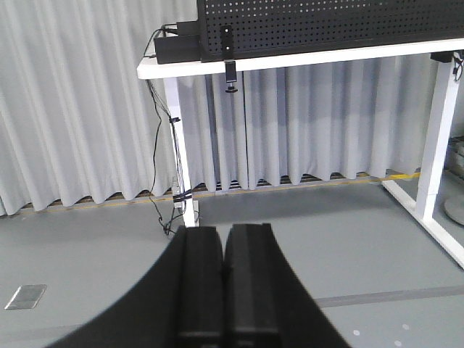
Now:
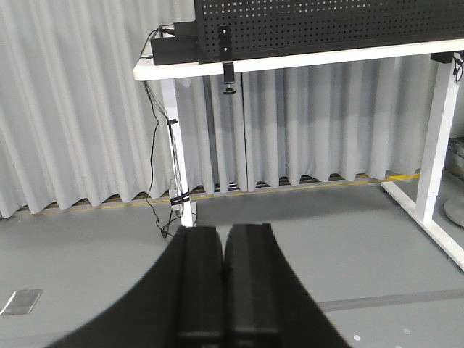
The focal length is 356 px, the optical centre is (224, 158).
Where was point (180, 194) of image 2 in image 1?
[183, 192]
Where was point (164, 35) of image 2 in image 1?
[167, 34]
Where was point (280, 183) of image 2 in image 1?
[282, 182]
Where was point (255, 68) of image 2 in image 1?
[257, 67]
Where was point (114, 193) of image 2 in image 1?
[117, 190]
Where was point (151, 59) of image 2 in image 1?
[155, 58]
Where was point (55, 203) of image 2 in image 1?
[59, 200]
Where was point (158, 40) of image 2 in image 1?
[161, 39]
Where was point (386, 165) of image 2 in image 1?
[386, 164]
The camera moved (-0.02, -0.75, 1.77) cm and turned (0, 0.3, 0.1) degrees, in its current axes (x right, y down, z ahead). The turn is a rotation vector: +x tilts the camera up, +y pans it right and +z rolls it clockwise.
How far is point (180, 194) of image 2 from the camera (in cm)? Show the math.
Match in image 1: (183, 192)
Lens distortion: small
Without the rotation = (183, 192) rotated by (0, -0.3, -0.1) degrees = (181, 192)
Disparity in y = 192 - 194 = -2 px, too small to triangulate
Depth ~ 142.0 cm
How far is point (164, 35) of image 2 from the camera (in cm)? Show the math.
Match in image 1: (167, 34)
Lens distortion: small
Without the rotation = (167, 34) rotated by (0, -0.3, -0.1) degrees = (165, 34)
Disparity in x = 165 - 164 = 1 px, too small to triangulate
Depth ~ 118.4 cm
